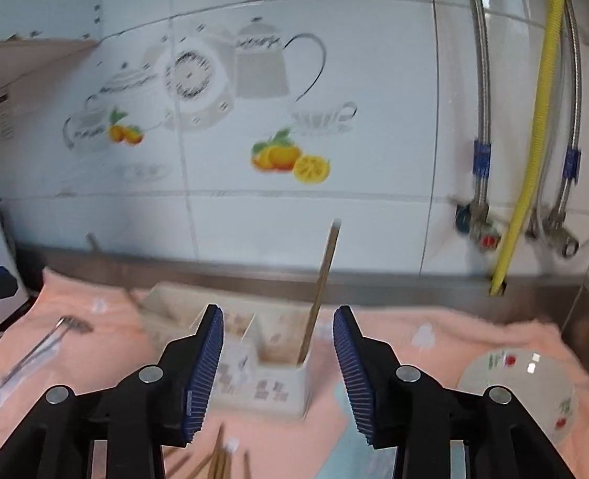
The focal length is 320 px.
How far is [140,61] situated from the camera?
14.05 inches

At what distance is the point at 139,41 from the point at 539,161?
54.1cm

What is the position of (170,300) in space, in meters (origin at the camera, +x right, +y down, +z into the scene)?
(-0.153, 0.077, 0.373)

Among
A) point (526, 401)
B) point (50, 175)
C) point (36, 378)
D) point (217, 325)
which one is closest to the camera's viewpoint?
point (217, 325)

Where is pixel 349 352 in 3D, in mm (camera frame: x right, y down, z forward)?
(18, 36, 99)

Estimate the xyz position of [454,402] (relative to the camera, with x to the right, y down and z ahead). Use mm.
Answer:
(43, 43, 70)

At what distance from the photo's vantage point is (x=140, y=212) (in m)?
0.463

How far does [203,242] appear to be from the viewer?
0.469 metres

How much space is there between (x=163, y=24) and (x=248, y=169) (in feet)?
0.769

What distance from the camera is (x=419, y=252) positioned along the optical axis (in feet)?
1.379

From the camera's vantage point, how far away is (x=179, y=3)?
31.6cm

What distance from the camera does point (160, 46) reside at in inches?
13.61

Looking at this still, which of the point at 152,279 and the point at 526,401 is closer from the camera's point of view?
the point at 526,401

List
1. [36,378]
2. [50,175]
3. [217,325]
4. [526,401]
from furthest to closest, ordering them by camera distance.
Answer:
1. [50,175]
2. [36,378]
3. [526,401]
4. [217,325]

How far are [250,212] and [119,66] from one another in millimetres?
290

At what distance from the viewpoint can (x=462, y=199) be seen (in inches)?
14.79

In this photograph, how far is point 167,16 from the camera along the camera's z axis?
0.325 metres

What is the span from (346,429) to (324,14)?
19.24 inches

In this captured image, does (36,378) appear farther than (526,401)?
Yes

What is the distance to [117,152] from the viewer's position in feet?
1.387

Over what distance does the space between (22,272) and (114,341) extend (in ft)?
1.239

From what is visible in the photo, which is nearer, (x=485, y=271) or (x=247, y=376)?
(x=247, y=376)

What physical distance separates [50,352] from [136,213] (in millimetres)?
290
